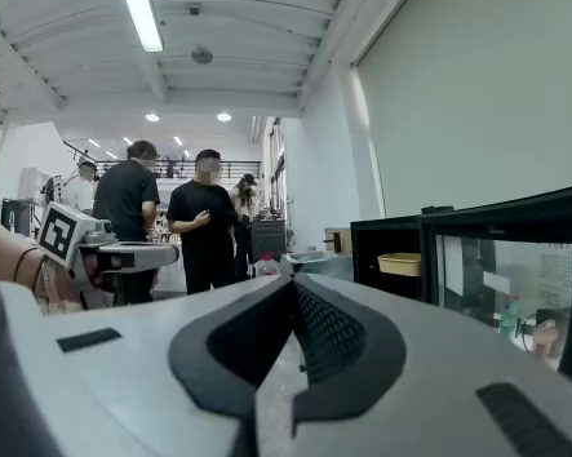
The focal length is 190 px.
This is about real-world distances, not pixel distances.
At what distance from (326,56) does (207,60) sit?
1.203 metres

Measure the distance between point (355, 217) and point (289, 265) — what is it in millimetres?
615

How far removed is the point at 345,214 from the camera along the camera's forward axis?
161.2cm

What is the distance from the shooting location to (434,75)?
28.67 inches

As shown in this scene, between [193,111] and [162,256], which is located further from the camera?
[193,111]

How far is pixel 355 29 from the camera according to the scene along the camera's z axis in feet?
3.422

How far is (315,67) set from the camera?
1.642 metres

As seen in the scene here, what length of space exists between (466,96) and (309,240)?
2129mm

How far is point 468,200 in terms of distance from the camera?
0.761 m

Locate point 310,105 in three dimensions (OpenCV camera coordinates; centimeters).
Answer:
(30.5, -155.3, 212.2)

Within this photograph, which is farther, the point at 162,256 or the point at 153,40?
the point at 153,40

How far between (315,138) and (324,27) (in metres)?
1.218

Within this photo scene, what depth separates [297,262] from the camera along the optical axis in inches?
52.07

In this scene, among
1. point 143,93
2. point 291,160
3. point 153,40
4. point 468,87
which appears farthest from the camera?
point 291,160

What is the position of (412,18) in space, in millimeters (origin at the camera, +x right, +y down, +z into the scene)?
(873, -1373, 671)

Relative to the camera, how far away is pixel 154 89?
168.3cm

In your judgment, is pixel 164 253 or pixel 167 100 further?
pixel 167 100

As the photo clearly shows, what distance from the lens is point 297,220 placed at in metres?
2.917

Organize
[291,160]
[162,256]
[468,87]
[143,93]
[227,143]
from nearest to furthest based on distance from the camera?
1. [162,256]
2. [468,87]
3. [143,93]
4. [291,160]
5. [227,143]

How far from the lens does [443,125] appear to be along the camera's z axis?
79.1 centimetres

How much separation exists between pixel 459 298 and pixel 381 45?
1.820m

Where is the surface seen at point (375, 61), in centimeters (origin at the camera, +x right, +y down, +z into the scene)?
(76.3, -138.4, 115.6)

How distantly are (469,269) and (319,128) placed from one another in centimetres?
204.7
